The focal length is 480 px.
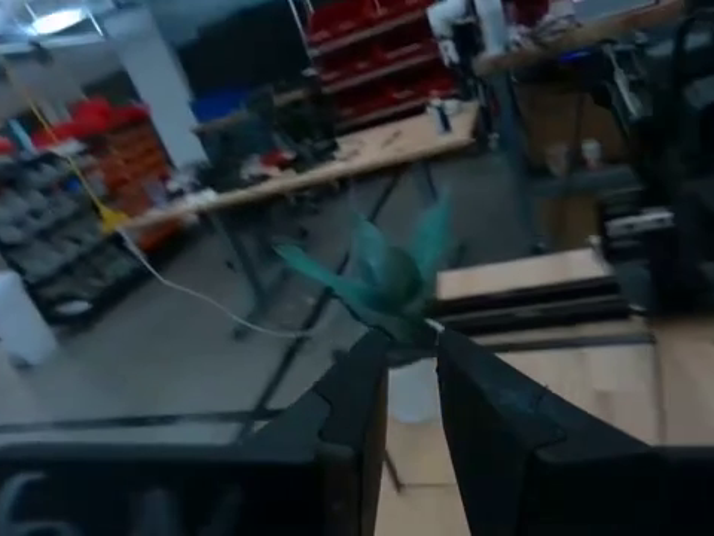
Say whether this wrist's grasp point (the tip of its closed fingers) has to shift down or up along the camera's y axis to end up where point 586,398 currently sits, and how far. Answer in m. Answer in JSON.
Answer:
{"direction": "down", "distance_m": 0.115}

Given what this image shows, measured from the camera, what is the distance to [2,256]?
2981 mm

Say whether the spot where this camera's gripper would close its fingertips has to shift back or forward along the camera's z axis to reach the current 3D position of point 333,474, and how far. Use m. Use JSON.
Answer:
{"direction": "back", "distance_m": 0.070}

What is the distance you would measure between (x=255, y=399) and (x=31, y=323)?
179.4 cm

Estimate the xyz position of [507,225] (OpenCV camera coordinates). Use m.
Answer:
(0.863, -0.241, 2.713)

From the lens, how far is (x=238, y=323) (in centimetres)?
275.7

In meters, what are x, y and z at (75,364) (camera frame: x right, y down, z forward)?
(-1.687, 0.576, 2.932)

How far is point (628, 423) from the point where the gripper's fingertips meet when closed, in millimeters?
433

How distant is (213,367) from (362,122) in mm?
2255

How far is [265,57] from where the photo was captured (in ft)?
14.01

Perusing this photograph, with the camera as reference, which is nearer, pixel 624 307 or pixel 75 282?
pixel 624 307

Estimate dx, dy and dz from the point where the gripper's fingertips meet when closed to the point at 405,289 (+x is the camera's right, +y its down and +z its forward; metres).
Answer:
(0.033, 0.001, 0.362)

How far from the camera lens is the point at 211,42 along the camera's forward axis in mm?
4351

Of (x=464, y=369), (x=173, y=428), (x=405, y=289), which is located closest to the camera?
(x=464, y=369)

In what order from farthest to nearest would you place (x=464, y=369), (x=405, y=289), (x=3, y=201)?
(x=3, y=201) > (x=405, y=289) > (x=464, y=369)

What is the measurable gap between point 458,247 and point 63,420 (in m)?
2.21

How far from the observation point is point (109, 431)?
2201mm

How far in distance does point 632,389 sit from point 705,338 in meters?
0.11

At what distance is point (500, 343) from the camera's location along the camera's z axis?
2.018 feet

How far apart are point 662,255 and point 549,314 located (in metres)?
0.15

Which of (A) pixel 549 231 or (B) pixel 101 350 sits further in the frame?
(B) pixel 101 350

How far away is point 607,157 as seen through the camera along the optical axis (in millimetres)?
2084

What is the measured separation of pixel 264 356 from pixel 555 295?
1.90m

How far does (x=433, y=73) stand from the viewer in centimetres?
350.4

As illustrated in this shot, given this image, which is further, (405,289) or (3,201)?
(3,201)

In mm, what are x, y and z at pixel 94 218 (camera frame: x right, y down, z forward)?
(-1834, -348, 3432)

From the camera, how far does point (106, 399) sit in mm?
2446
